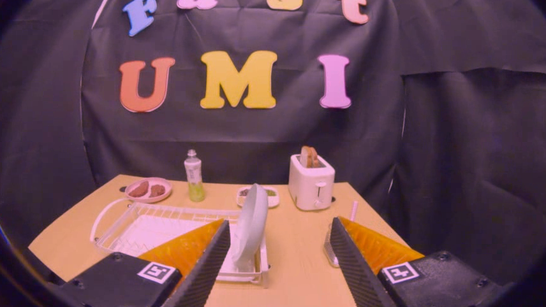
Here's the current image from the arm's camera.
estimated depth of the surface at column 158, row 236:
461 mm
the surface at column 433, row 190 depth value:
682 mm
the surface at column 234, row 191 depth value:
820 mm
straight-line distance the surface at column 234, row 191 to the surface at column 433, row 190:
869 mm
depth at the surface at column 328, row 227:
580 mm
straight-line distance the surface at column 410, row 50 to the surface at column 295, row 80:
679 mm
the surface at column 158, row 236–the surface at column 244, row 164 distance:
583 mm
